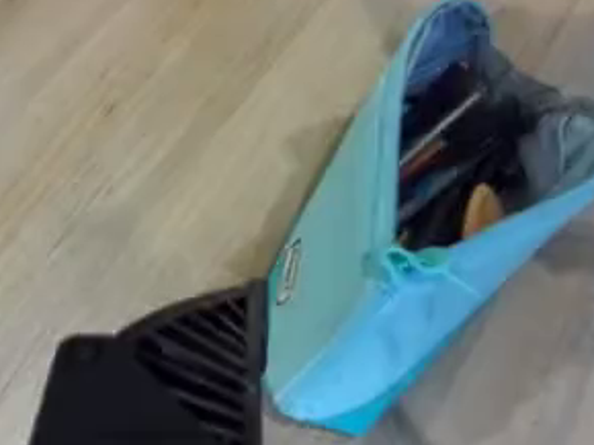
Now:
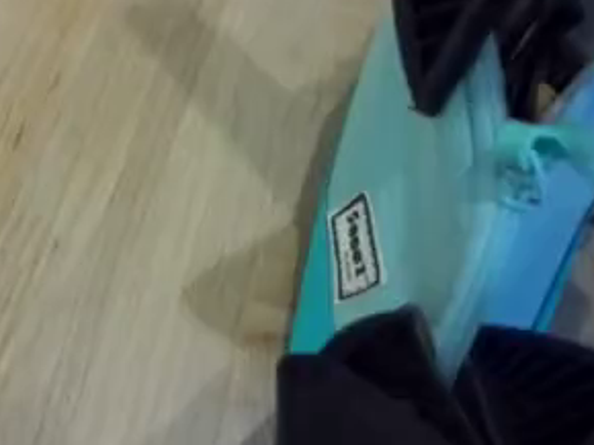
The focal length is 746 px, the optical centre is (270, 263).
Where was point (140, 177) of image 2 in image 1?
[182, 158]
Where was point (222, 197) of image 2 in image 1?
[231, 189]
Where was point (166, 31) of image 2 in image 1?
[238, 57]
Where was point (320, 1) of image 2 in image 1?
[361, 61]
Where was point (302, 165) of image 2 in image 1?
[296, 181]
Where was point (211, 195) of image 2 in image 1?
[225, 185]
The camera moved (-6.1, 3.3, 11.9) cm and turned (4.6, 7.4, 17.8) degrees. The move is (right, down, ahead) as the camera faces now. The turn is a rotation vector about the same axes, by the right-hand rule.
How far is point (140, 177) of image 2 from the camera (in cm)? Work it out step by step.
Match in image 1: (182, 158)
Lens distortion: small
Corrected for the turn = (182, 158) rotated by (-4.6, -7.4, -17.8) degrees = (65, 263)
Disparity in y = 263 − 177 = 86 px
Pixels from centre = 263 − 263 = 0 px
Depth = (focal length × move down − pixels from centre × move ahead) / disparity = (746 × 3.3 − 0 × 11.9) / 86 = (2461.8 − 0) / 86 = 2461.8 / 86 = 28.6 cm
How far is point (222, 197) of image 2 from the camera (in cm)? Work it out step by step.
Match in image 1: (231, 189)
Lens distortion: small
Corrected for the turn = (231, 189) rotated by (-4.6, -7.4, -17.8) degrees = (123, 278)
Disparity in x = 123 − 222 = -99 px
Pixels from centre = 123 − 270 = -147 px
Depth = (focal length × move right − pixels from centre × move ahead) / disparity = (746 × (-6.1) − (-147) × 11.9) / (-99) = (-4550.6 − (-1749.3)) / (-99) = -2801.3 / (-99) = 28.3 cm
